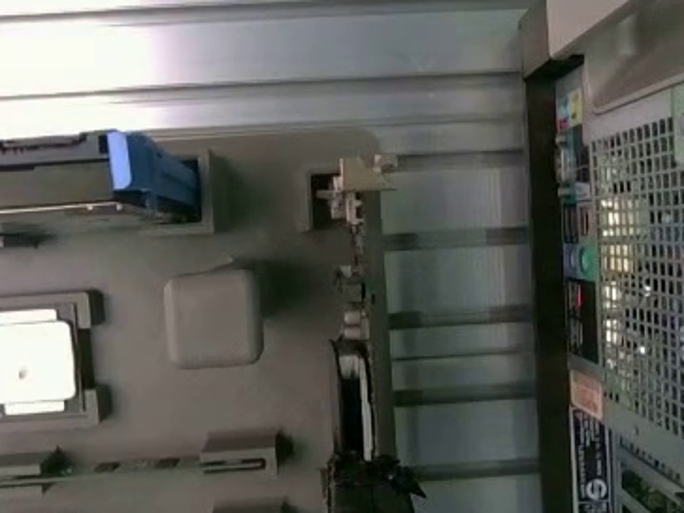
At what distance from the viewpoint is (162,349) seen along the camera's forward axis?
1.213ft

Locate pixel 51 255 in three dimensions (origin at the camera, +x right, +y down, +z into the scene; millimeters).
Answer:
(-144, 0, 364)

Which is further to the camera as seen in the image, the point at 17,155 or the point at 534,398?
the point at 534,398

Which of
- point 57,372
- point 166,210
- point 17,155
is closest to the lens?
point 17,155

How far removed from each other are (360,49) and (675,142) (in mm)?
188

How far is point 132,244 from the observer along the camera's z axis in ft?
1.201

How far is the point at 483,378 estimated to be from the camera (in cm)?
38.3

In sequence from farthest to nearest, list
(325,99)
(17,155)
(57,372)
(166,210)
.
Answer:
(325,99) → (57,372) → (166,210) → (17,155)

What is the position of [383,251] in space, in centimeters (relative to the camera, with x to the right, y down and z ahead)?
(2.1, -0.2, 37.1)

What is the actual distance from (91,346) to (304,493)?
13.0 cm

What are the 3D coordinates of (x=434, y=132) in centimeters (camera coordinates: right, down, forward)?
(4.7, -6.3, 37.8)

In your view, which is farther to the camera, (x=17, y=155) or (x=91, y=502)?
(x=91, y=502)

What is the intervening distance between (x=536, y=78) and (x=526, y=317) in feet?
0.393

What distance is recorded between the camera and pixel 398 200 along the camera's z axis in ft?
1.242

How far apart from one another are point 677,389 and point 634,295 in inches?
1.79

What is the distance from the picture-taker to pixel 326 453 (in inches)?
14.79

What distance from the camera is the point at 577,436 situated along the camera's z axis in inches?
14.38

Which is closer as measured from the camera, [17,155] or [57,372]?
[17,155]

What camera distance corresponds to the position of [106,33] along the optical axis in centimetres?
36.9

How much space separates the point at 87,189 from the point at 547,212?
8.91 inches

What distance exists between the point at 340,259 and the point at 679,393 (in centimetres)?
17.2

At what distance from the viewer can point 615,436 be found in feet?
1.185

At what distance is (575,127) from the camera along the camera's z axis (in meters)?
0.336
